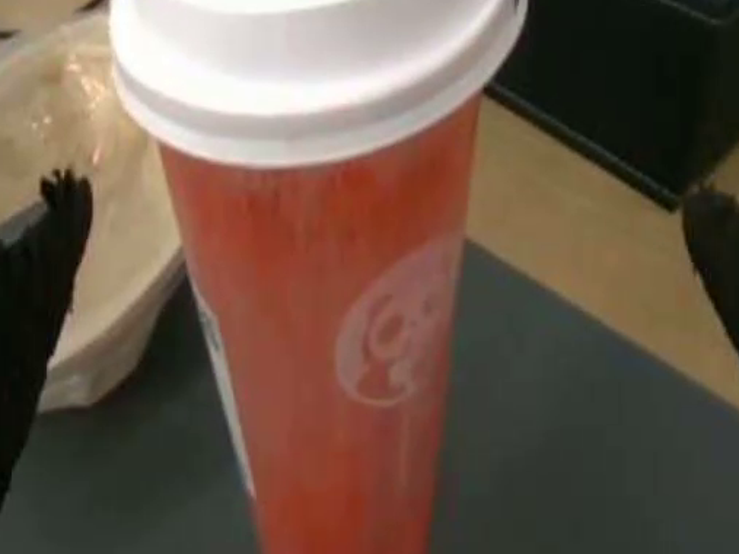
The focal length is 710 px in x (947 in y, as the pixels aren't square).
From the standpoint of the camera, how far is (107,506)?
288 millimetres

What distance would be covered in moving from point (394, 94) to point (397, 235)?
2.8cm

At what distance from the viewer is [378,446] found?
0.186m

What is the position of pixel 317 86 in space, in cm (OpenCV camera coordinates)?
(-1.0, -2.6, 12.8)

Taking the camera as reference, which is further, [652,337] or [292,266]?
[652,337]

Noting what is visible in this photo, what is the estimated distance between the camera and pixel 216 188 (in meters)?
0.141

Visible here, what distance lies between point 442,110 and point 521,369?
0.713 feet

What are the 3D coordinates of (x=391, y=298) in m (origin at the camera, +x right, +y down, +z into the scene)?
(0.005, 0.003, 0.158)

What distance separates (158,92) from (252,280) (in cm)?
3.7

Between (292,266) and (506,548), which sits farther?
(506,548)

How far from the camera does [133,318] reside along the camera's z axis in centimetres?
26.0

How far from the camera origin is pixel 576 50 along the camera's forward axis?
0.411 m

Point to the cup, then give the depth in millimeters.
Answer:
(328,322), 156 millimeters

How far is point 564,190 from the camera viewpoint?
415mm

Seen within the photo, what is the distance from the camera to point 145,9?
5.50 inches

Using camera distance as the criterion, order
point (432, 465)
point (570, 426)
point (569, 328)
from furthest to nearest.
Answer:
1. point (569, 328)
2. point (570, 426)
3. point (432, 465)

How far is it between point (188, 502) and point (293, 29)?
0.664 feet

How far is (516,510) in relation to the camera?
0.952 feet
